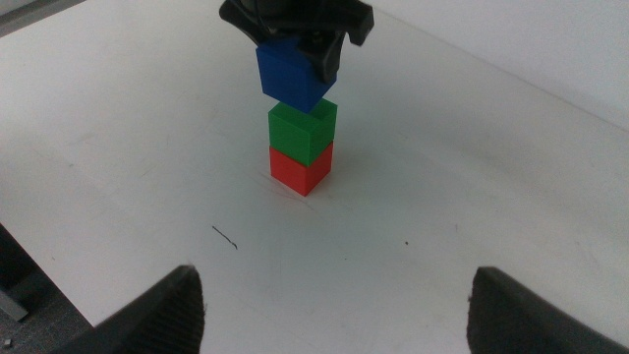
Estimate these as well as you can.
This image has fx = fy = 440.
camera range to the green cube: 414 millimeters
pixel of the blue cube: [293, 75]
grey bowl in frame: no
